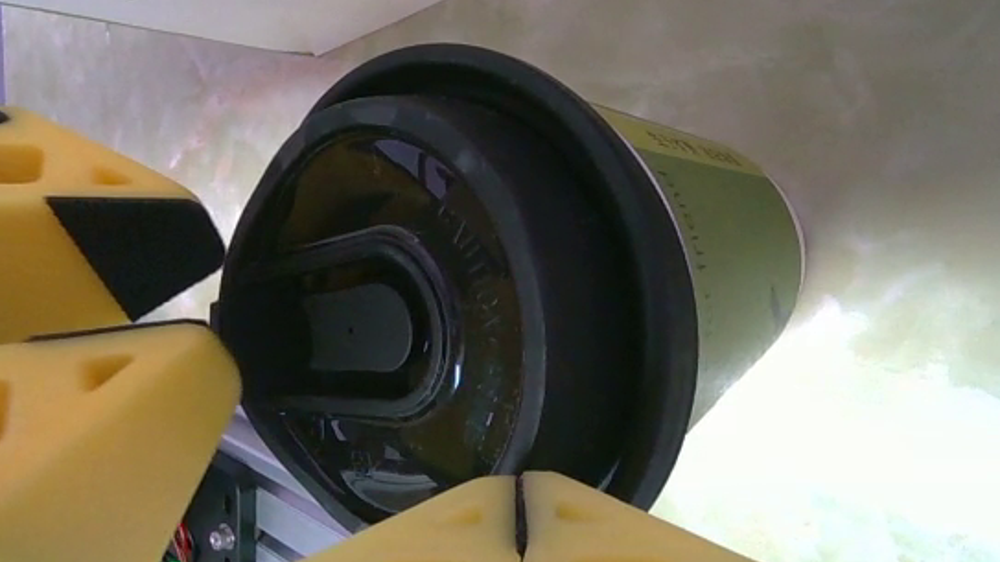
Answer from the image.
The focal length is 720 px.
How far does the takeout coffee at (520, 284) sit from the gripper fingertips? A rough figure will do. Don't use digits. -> thirty millimetres
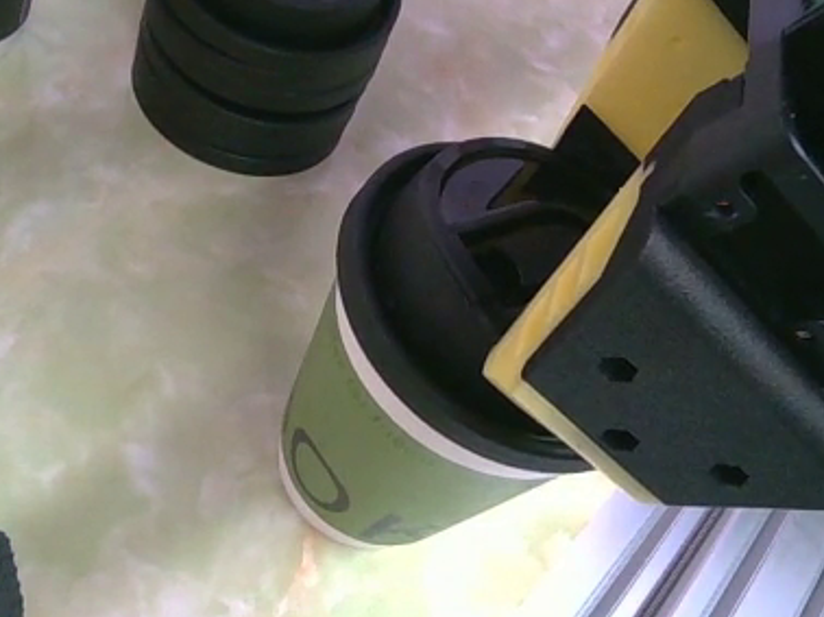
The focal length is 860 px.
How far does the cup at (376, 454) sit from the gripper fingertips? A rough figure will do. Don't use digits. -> one hundred fourteen millimetres
